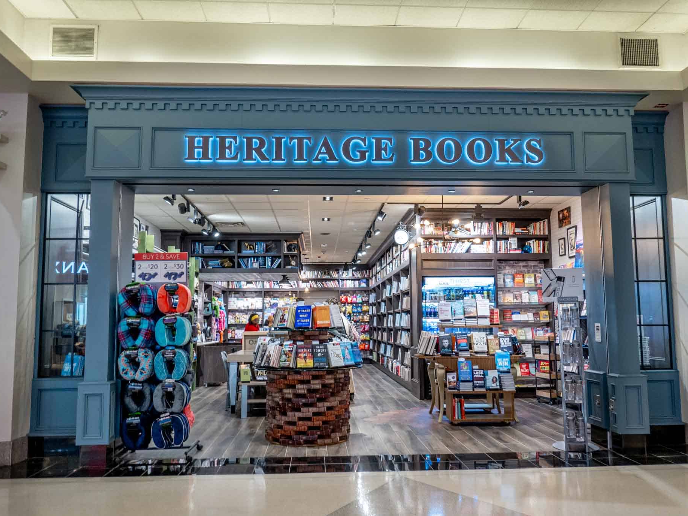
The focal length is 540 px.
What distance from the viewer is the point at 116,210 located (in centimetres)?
541

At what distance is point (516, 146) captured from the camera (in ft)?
18.1

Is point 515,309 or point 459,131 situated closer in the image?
point 459,131

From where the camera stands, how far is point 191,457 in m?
5.21

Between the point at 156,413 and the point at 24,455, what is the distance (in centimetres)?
134

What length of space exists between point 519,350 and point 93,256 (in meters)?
6.31

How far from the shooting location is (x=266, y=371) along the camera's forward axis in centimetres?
611

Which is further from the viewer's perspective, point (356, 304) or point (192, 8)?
point (356, 304)

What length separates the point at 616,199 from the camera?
218 inches

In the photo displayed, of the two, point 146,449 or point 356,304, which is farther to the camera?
point 356,304

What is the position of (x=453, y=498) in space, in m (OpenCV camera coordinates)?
(0.81, 1.78, 3.99)

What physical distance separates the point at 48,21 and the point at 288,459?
192 inches

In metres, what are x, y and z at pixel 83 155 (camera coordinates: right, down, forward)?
(-2.73, -1.08, 5.70)

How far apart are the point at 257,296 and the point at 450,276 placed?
28.0 ft

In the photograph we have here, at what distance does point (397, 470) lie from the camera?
4751mm

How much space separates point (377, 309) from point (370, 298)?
174 centimetres

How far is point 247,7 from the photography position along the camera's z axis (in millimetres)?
5117

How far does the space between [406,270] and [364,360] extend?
24.8 feet

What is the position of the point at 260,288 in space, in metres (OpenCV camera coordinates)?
(-2.56, 0.93, 16.54)

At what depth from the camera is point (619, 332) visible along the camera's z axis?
5383 millimetres

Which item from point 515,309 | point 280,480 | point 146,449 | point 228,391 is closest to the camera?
point 280,480

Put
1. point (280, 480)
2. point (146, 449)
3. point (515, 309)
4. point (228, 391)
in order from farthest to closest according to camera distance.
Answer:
point (515, 309) > point (228, 391) > point (146, 449) > point (280, 480)

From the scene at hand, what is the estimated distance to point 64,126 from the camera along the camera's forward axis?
5.73 metres
